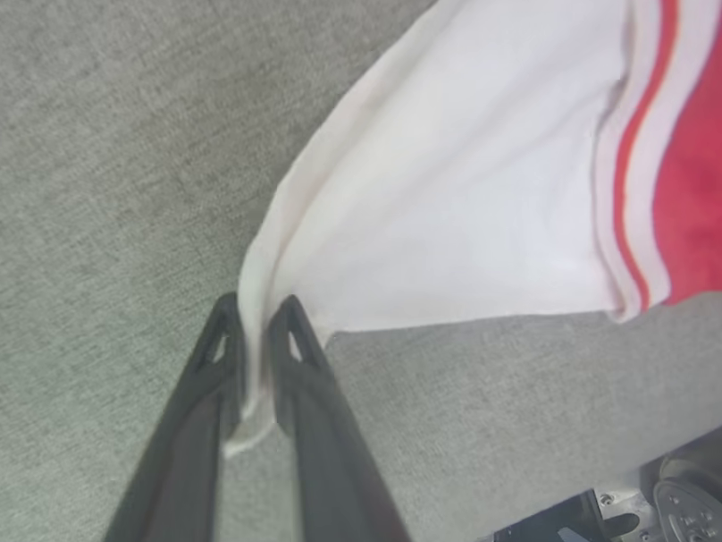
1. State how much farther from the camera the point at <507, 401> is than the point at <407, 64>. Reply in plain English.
How much farther the point at <507, 401> is than the point at <407, 64> from the camera: 37 mm.
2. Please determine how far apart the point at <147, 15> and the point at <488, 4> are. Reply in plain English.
The distance from the point at <147, 15> to the point at <488, 4> is 80 mm.
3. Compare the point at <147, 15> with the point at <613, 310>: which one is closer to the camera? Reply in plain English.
Weighing the point at <147, 15> against the point at <613, 310> for camera distance, the nearer is the point at <147, 15>.
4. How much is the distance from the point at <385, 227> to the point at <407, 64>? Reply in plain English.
The estimated distance from the point at <407, 64> to the point at <385, 227> is 40 mm.
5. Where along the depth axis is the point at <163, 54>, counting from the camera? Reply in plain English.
Looking through the camera, the point at <163, 54> is about 97 mm away.
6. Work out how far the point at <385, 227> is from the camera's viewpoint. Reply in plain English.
The photo places the point at <385, 227> at a depth of 117 mm.
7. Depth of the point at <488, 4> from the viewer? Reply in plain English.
The range from the camera to the point at <488, 4> is 109 mm.
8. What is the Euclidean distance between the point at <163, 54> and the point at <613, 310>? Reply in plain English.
The estimated distance from the point at <613, 310> to the point at <163, 54> is 143 mm.
